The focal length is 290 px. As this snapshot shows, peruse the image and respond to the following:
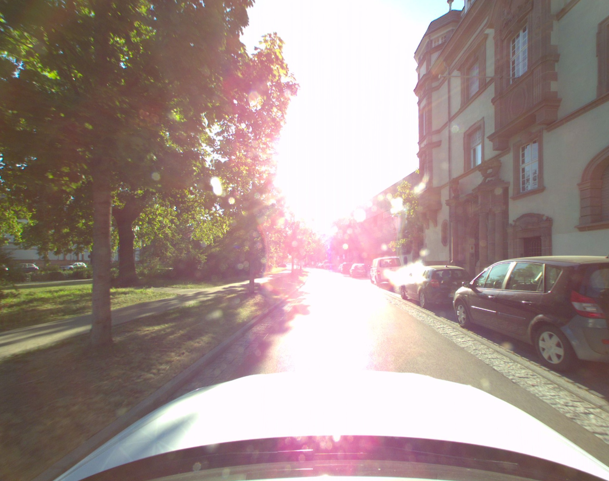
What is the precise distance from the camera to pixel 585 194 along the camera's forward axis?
932 centimetres

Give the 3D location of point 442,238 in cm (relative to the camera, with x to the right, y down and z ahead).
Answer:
(982, -13, 1953)

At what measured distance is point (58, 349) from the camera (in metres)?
4.63

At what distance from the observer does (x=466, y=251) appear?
648 inches

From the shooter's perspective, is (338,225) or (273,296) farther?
(338,225)

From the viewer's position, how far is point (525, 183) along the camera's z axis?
1247cm

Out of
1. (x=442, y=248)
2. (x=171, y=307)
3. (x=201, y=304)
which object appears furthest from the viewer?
(x=442, y=248)

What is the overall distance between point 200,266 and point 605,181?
67.9 feet

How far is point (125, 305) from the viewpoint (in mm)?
9737

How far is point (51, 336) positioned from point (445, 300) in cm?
957

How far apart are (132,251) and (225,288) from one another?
5.51 meters

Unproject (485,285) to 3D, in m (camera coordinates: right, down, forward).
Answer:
(3.96, 0.97, 5.85)

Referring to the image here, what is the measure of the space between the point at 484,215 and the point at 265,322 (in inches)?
498

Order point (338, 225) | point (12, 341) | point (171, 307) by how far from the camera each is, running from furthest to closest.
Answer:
point (338, 225), point (171, 307), point (12, 341)

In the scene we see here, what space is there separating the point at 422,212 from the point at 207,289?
16.4 meters

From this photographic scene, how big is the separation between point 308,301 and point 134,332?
6.53 meters

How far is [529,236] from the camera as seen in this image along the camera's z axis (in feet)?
39.7

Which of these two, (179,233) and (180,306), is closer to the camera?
(180,306)

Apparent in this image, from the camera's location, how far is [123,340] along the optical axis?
4742mm

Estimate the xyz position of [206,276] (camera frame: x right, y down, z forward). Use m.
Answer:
(-7.01, 2.63, 21.18)

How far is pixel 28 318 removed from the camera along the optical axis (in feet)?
23.9

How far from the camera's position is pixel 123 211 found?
52.9 feet

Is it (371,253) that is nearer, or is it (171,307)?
(171,307)
